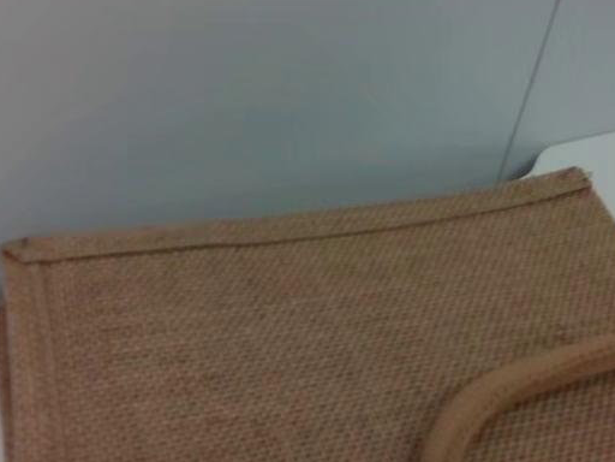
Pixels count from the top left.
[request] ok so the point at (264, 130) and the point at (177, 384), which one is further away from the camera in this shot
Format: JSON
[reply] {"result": "point at (264, 130)"}
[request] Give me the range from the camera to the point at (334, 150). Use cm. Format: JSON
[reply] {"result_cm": 37.2}
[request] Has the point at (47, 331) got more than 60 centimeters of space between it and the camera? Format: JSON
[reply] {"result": false}
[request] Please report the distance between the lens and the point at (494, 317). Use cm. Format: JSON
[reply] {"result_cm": 28.3}
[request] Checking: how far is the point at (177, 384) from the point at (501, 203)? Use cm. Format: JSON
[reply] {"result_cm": 16.0}
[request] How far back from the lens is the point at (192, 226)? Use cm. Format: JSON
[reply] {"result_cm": 27.7}
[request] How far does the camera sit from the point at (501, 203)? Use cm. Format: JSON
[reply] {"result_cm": 31.8}
